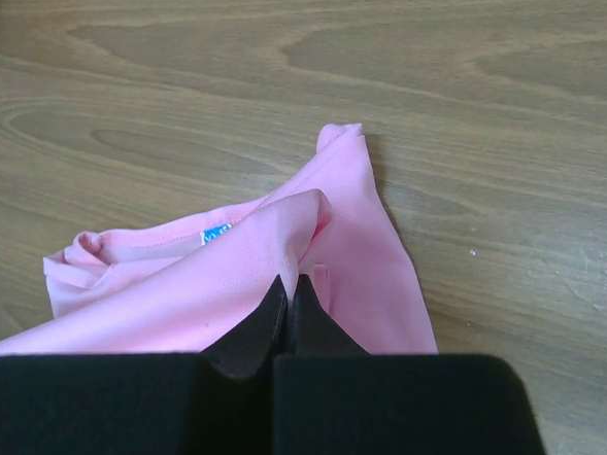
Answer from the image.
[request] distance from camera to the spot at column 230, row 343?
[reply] 0.086 m
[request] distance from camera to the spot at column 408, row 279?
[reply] 0.199 m
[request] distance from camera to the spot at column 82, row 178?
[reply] 0.296 m
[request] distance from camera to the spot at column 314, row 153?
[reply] 0.227 m
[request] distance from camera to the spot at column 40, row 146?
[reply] 0.316 m
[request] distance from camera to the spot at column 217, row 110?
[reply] 0.254 m
